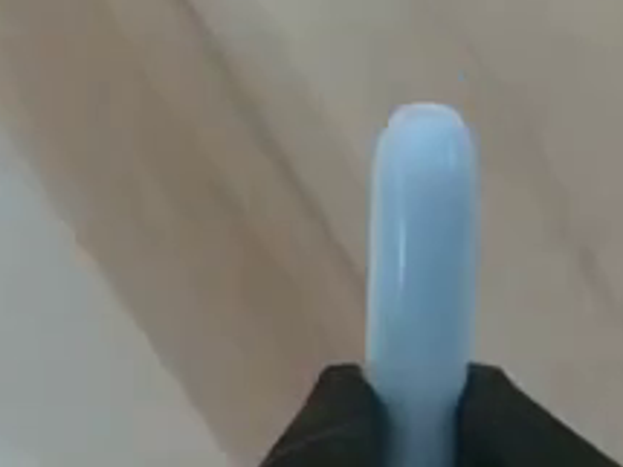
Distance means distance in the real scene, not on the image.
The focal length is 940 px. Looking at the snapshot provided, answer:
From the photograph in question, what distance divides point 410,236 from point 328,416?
0.065ft

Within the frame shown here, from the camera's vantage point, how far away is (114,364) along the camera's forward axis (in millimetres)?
152

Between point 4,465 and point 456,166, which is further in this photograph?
point 4,465

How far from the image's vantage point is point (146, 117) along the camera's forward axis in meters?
0.139

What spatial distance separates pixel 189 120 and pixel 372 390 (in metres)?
0.058

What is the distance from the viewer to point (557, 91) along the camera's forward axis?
0.422ft

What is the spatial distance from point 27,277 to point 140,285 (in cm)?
1.9

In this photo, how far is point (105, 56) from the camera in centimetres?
13.8

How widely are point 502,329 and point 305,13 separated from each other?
0.178 feet

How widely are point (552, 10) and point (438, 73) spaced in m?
0.017

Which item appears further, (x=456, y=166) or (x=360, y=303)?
(x=360, y=303)

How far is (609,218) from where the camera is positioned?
13.3 centimetres

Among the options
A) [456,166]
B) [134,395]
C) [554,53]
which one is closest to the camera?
[456,166]

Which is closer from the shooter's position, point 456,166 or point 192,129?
point 456,166

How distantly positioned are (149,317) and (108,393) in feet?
0.052

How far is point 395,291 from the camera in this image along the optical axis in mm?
97

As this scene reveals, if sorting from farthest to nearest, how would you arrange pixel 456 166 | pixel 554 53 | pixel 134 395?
pixel 134 395
pixel 554 53
pixel 456 166

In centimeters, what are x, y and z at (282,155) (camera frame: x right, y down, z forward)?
(-0.4, -1.1, 13.8)

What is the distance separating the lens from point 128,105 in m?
0.139

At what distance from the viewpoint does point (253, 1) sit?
0.433 feet

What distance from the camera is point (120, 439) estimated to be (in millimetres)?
156

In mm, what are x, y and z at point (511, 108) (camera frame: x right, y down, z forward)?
(28, -17, 131)

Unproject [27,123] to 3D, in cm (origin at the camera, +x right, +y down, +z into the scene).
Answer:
(-4.3, -1.7, 14.3)
